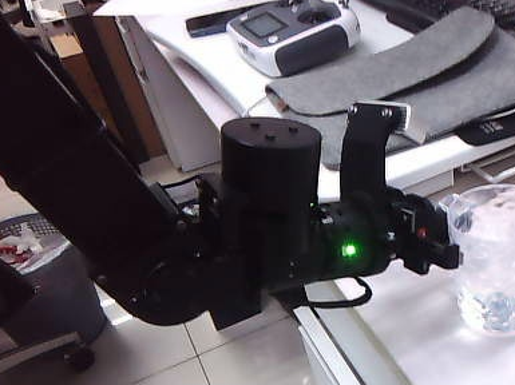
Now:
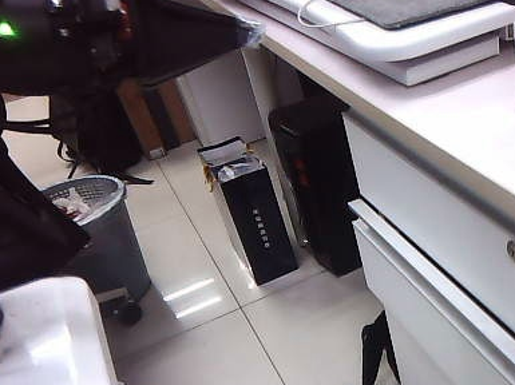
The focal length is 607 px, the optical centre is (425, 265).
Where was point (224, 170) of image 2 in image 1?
hidden
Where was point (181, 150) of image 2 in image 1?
[152, 164]
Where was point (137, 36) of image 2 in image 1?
out of view
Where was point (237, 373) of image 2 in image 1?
out of view
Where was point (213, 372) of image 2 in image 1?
out of view
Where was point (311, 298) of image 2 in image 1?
[271, 348]
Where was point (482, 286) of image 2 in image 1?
out of view
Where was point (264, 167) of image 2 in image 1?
hidden
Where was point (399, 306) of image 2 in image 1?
out of view
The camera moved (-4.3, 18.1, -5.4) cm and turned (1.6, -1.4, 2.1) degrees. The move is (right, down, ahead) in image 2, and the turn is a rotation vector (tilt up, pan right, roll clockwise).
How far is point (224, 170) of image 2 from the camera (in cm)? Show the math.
Match in image 1: hidden, so can't triangulate
Depth by eye ≈ 157.1 cm
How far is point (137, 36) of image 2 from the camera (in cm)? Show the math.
Match in image 1: out of view, so can't triangulate
Depth by eye ≈ 35.2 cm
